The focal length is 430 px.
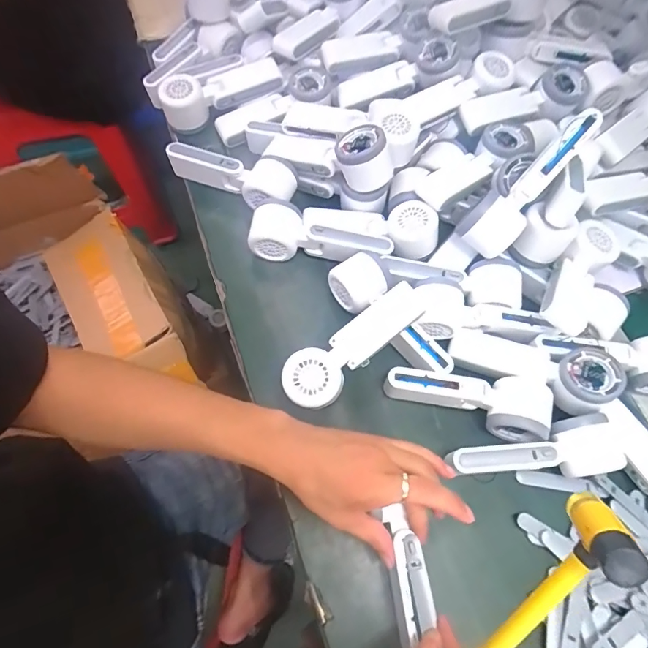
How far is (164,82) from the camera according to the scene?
0.556 metres

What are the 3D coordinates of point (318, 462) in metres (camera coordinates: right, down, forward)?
(-0.005, 0.118, 0.367)

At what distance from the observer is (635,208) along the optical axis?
1.710 ft

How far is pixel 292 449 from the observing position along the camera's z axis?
37.6 centimetres

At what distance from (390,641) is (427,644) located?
6.2 centimetres

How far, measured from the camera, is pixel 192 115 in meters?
0.557

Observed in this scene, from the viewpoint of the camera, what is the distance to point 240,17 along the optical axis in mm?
555

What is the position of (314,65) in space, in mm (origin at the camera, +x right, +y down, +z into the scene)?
(-12, -347, 581)

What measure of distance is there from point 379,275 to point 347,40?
1.138ft

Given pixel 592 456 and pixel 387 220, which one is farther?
pixel 387 220

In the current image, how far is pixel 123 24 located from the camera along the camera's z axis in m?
0.661

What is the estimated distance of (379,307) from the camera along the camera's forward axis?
443mm

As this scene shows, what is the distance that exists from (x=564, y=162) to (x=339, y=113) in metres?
0.279

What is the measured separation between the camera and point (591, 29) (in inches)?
25.21

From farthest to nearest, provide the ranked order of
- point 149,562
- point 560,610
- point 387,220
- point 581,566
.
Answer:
1. point 387,220
2. point 149,562
3. point 560,610
4. point 581,566

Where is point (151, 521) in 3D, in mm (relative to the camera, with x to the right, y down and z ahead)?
(-187, 213, 467)

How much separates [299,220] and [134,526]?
14.64 inches

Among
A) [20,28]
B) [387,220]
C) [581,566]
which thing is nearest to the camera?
[581,566]

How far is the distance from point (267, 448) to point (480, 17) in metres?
0.562

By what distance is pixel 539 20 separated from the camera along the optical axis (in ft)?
1.943

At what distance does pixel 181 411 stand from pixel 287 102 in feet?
1.394

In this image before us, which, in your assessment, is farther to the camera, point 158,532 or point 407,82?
point 407,82

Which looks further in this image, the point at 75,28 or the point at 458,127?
the point at 75,28
